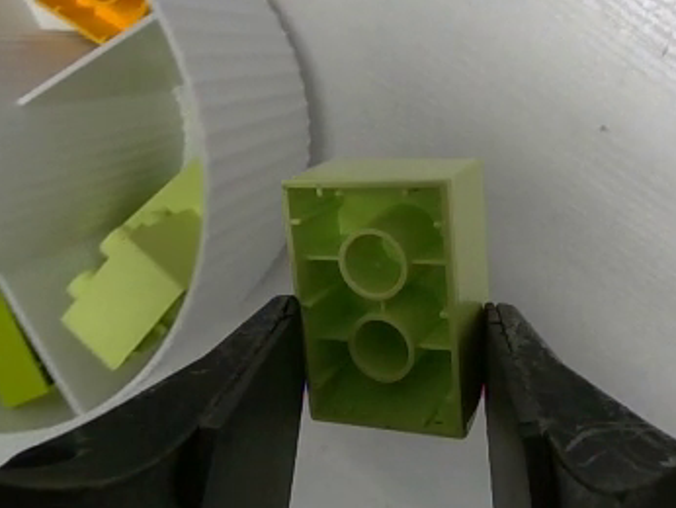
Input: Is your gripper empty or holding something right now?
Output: My gripper is holding something between its two fingers.
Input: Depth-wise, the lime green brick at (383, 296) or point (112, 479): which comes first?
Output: point (112, 479)
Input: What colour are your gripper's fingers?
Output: Black
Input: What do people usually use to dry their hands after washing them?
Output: A towel
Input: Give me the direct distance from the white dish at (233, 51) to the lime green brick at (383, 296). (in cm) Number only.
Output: 9.0
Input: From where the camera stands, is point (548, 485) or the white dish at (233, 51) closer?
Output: point (548, 485)
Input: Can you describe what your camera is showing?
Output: Two black gripper fingers hold a green toy brick with its hollow underside showing, beside a round white divided container with more toy bricks in it, on a pale grey surface.
